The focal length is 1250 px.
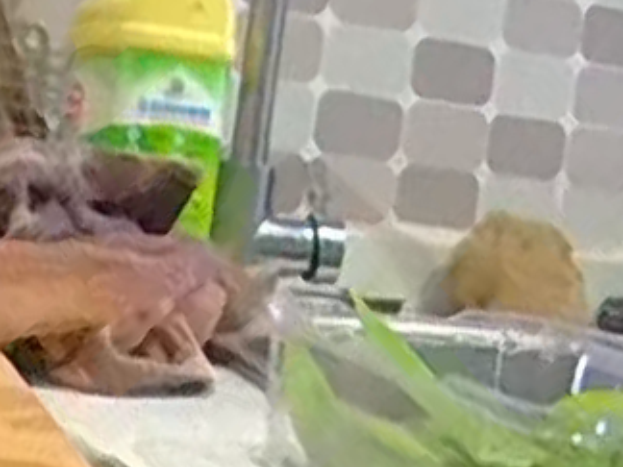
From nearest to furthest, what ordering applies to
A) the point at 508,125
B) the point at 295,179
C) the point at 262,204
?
the point at 262,204
the point at 295,179
the point at 508,125

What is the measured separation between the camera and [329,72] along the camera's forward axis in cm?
91.5

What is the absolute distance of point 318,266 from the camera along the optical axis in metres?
0.76

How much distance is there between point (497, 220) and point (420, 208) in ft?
0.21

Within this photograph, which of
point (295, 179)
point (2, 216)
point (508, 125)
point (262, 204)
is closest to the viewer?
point (2, 216)

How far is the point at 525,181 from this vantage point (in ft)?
3.31

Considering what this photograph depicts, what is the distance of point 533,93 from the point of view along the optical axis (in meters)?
0.99

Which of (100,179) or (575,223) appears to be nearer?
(100,179)

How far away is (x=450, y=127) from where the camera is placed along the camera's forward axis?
0.97 m

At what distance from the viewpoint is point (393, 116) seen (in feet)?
3.10

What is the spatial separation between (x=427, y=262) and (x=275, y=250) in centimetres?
23.6

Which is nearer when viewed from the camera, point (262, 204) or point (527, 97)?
point (262, 204)

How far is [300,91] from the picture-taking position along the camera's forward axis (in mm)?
912

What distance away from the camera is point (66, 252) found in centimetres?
50.1

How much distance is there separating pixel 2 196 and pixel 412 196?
488 millimetres

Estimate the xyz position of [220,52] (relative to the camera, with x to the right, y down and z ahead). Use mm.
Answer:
(-47, -93, 638)

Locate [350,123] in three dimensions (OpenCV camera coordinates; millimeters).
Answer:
(29, -82, 931)

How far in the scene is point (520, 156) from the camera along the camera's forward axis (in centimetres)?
100.2

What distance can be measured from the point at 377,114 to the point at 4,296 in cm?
48.9

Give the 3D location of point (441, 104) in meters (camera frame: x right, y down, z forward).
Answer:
(0.100, -0.099, 0.960)

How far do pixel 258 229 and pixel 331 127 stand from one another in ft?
0.62

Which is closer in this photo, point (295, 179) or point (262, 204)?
point (262, 204)

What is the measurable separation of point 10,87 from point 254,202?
165 mm
